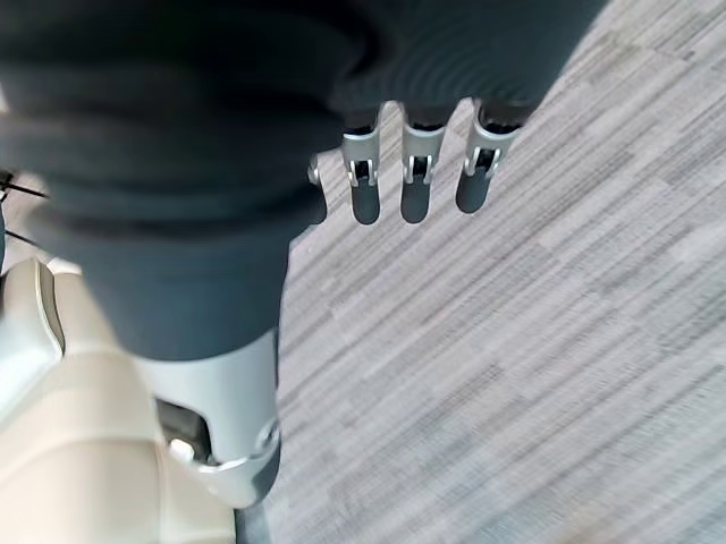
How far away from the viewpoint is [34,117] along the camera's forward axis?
0.04m

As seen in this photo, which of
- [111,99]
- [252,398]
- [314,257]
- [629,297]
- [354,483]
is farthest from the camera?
[314,257]

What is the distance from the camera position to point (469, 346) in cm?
66.7

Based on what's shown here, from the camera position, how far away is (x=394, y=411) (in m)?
0.69

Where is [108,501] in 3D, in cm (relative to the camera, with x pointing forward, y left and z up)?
(57.6, 38.4, -34.3)

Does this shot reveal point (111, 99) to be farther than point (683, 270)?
No

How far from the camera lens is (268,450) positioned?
9.4 cm

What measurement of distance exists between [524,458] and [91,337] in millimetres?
867

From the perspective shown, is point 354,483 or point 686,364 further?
point 354,483

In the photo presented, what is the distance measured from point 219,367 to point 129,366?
87.2cm

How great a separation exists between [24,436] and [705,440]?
1.05 m

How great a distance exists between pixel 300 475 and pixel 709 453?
655 millimetres

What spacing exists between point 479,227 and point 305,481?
2.087 feet

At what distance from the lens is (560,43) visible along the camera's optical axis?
0.06m

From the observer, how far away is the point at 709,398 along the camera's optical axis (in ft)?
1.54

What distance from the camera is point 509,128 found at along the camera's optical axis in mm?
121

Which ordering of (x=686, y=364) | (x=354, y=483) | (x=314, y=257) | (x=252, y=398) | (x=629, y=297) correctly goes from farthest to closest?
1. (x=314, y=257)
2. (x=354, y=483)
3. (x=629, y=297)
4. (x=686, y=364)
5. (x=252, y=398)

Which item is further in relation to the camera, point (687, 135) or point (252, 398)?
point (687, 135)

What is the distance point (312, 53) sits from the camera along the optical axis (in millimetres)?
46

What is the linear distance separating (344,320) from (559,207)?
0.50 metres

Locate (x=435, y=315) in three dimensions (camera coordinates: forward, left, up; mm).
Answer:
(728, -180, -55)

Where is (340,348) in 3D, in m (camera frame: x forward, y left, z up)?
(0.819, 0.013, -0.137)

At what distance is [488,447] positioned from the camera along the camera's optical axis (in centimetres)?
58.4
